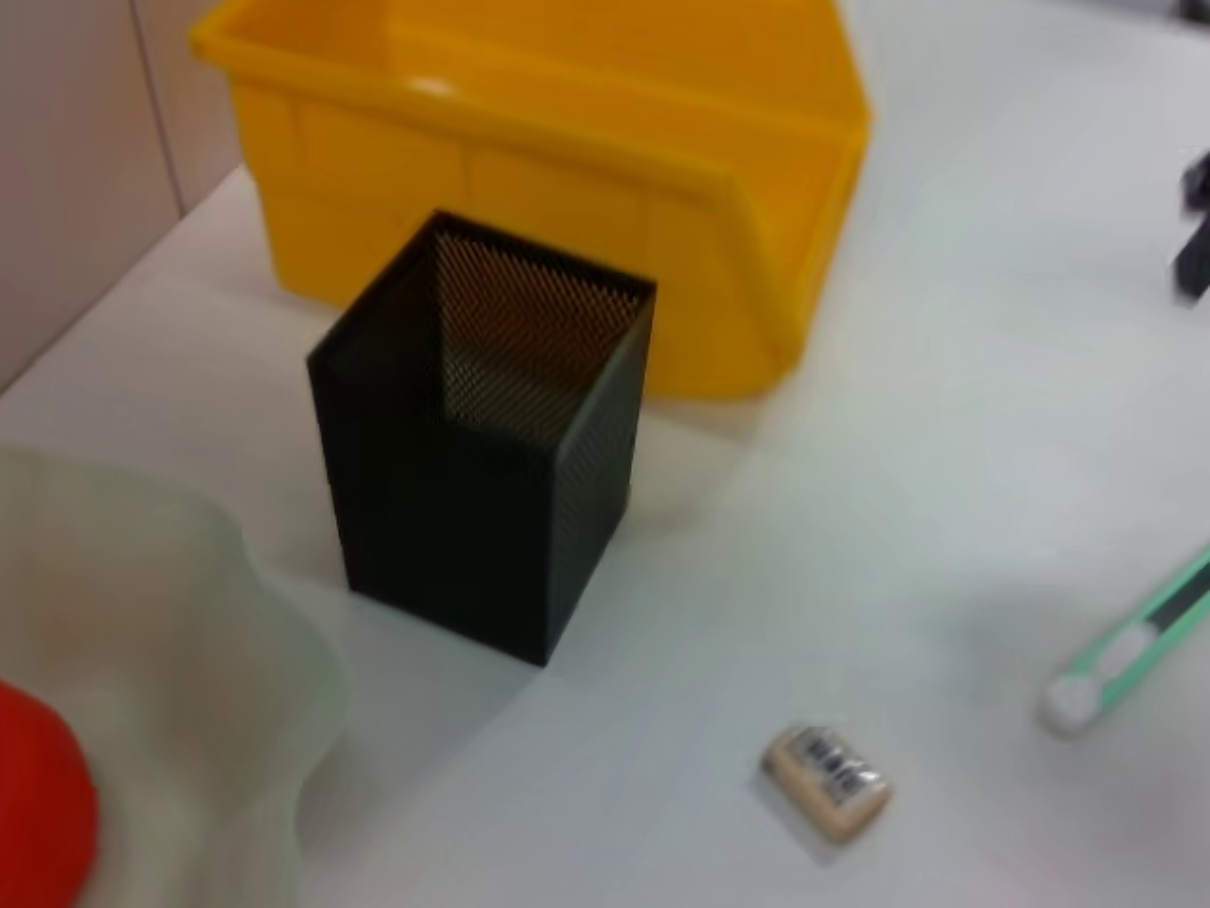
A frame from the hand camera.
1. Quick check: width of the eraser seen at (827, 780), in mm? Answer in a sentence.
Measured across, the eraser seen at (827, 780) comes to 24 mm.
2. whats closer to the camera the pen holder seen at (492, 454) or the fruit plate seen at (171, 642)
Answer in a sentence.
Of the fruit plate seen at (171, 642) and the pen holder seen at (492, 454), the one nearer the lens is the pen holder.
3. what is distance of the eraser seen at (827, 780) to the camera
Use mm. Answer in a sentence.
Relative to the camera, the eraser seen at (827, 780) sits at a depth of 337 mm.
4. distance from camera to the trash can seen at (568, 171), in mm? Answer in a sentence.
Seen from the camera, the trash can seen at (568, 171) lies at a depth of 367 mm.
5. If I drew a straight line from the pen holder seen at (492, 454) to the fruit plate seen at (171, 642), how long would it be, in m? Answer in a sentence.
In the real scene, the pen holder seen at (492, 454) and the fruit plate seen at (171, 642) are separated by 0.120 m, point to point.
